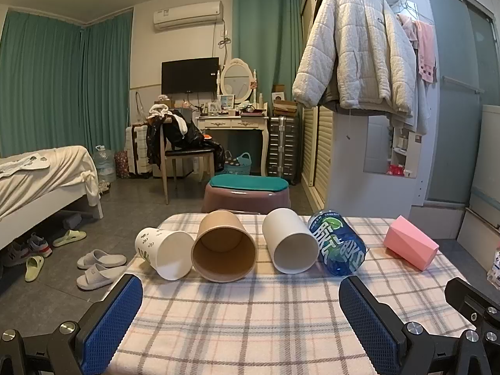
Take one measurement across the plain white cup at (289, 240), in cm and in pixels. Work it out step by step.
Actual size ≈ 11.3 cm
Opposite edges: (276, 208), (303, 272)
Size in the image = √((303 − 276)² + (272 − 208)²) = 69 px
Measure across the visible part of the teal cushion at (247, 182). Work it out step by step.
Actual size ≈ 30.8 cm
Opposite edges: (210, 180), (288, 185)
Size in the image = √((288 − 210)² + (185 − 180)²) = 78 px
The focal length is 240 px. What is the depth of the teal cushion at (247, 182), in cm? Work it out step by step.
Distance = focal length × actual size ÷ size in the image = 240 × 30.8 ÷ 78 = 94.8 cm
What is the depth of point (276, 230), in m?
0.35
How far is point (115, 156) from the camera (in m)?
2.73
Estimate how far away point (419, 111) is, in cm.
100.5
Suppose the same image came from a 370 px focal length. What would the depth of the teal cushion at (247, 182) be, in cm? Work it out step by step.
Distance = focal length × actual size ÷ size in the image = 370 × 30.8 ÷ 78 = 146.1 cm
